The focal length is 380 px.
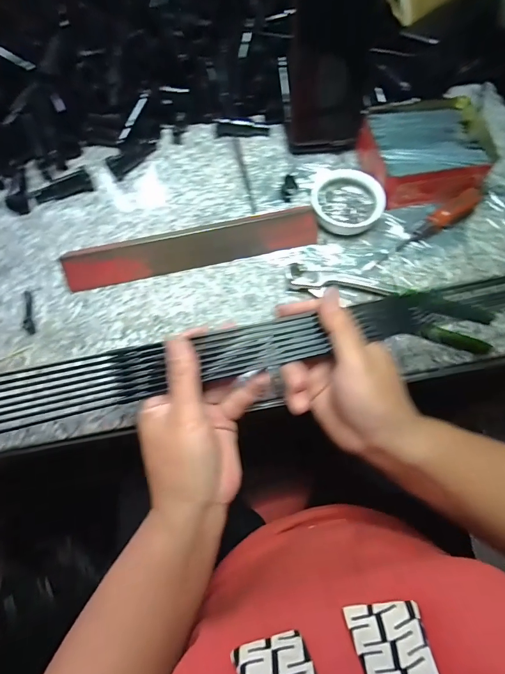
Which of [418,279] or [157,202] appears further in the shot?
[157,202]

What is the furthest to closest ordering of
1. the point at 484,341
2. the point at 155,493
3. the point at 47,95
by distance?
the point at 47,95 > the point at 484,341 > the point at 155,493

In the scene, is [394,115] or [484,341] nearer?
[484,341]

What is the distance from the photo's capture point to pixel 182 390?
0.829 feet

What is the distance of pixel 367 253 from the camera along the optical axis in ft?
1.326

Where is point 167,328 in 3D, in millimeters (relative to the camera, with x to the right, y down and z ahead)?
(-84, -8, 375)

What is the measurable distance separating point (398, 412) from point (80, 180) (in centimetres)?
40.4

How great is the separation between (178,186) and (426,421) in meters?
0.356

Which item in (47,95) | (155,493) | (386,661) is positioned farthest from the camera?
(47,95)

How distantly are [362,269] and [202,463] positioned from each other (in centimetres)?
26.3

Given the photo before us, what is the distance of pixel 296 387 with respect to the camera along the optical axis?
0.273 meters

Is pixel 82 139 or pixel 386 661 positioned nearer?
pixel 386 661

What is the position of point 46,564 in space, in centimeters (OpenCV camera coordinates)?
(-57.4, 63.7, 106.3)

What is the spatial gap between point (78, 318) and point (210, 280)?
0.137 metres

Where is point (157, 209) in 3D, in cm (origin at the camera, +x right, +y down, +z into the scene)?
(-10.7, -14.4, 42.9)

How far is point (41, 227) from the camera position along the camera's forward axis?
42.2 cm

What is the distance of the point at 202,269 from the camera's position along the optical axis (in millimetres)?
395

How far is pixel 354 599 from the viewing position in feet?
0.758

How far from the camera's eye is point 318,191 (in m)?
0.413

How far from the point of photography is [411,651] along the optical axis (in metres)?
0.195

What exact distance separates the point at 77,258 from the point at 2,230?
118 millimetres

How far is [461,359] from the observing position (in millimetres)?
362

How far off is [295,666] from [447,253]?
0.382m
